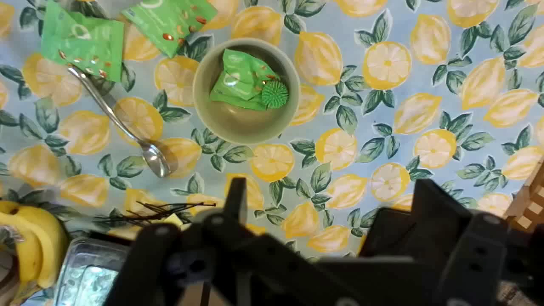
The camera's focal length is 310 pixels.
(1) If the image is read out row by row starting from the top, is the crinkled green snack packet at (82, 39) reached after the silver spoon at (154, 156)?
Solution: No
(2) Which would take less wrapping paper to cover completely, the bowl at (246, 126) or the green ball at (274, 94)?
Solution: The green ball
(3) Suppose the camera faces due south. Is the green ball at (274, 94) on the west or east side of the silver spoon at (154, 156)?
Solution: West
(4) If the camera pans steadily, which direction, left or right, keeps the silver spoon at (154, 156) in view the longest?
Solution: Left
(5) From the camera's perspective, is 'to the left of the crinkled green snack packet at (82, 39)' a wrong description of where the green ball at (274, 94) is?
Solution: Yes
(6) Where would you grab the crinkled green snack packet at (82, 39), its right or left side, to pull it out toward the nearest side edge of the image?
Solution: Left
